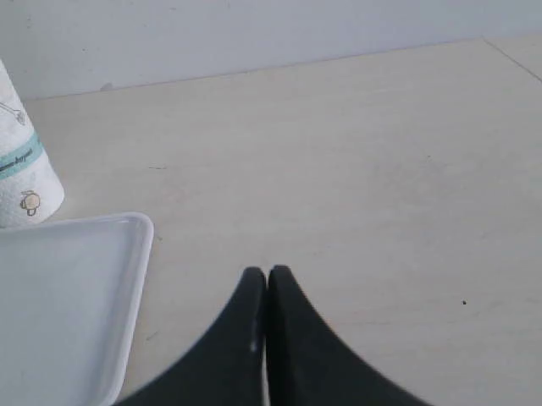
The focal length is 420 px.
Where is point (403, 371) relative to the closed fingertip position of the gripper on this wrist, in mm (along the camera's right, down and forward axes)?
(83, 82, 139)

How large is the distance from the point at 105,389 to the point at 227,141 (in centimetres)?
29.8

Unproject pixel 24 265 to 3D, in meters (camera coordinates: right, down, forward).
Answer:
(-0.215, 0.069, 0.369)

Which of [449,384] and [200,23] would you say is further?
[200,23]

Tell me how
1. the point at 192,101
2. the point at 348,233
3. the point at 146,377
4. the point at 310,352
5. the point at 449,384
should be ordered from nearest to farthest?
the point at 310,352
the point at 449,384
the point at 146,377
the point at 348,233
the point at 192,101

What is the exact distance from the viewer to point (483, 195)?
1.227 ft

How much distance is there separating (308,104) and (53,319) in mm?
379

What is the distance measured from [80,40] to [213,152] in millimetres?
300

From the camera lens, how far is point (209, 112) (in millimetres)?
564

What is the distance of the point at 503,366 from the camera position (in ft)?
0.834

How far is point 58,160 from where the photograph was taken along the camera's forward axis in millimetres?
507

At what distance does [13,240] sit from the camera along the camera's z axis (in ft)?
1.290

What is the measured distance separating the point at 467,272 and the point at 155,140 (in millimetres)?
376

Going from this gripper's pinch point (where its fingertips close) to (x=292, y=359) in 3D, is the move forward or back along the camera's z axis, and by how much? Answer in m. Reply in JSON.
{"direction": "back", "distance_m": 0.048}

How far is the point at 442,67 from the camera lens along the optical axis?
0.592m

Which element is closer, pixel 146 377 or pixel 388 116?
pixel 146 377

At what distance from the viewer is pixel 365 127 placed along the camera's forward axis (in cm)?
49.0

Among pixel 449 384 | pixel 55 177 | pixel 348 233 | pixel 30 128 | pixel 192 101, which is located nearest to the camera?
pixel 449 384

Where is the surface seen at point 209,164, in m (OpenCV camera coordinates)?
(-0.067, -0.024, 0.464)

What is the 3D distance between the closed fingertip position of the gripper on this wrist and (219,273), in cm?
22.4

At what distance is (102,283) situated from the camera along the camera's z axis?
0.342m

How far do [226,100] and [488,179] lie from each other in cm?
34.9

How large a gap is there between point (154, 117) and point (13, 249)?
9.89 inches

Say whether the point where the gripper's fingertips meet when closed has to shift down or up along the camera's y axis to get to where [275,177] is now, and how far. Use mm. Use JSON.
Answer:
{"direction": "up", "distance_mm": 41}

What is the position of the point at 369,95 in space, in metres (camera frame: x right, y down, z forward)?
(0.131, -0.120, 0.552)

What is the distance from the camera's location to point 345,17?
0.619 metres

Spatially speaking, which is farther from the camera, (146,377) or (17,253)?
(17,253)
